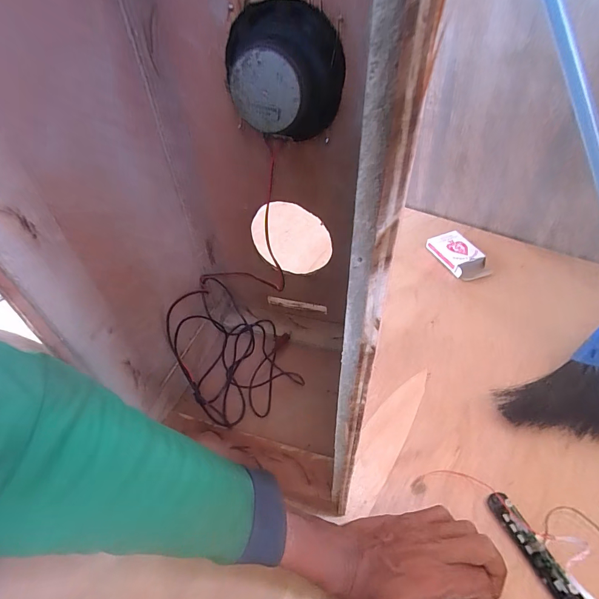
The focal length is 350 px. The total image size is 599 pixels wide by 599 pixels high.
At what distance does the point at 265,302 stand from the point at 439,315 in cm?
28.7

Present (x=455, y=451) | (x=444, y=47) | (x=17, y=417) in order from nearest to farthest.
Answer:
1. (x=17, y=417)
2. (x=455, y=451)
3. (x=444, y=47)

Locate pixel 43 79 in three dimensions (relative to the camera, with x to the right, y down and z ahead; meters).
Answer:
(-0.180, -0.155, 0.244)

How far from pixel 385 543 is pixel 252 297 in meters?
0.370

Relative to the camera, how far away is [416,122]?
9.3 centimetres

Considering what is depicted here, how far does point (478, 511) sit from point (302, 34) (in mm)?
501

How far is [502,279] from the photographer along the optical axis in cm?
61.9

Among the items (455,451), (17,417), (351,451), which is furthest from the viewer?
(455,451)

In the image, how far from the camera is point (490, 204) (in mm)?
690

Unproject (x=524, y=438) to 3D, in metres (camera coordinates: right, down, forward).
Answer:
(0.275, 0.170, 0.425)

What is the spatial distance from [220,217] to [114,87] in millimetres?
193

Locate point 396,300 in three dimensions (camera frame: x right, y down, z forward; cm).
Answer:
(16.9, 0.2, 60.8)

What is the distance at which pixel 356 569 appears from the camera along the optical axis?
30.7 cm

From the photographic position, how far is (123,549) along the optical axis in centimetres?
24.8

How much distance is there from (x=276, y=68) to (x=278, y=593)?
1.576 feet

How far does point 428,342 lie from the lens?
540mm

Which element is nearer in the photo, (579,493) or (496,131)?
(579,493)

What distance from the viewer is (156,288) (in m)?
0.409

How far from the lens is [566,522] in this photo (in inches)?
13.99

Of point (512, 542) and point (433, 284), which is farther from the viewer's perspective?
point (433, 284)

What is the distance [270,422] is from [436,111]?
2.081ft

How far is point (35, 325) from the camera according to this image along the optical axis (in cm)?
26.8
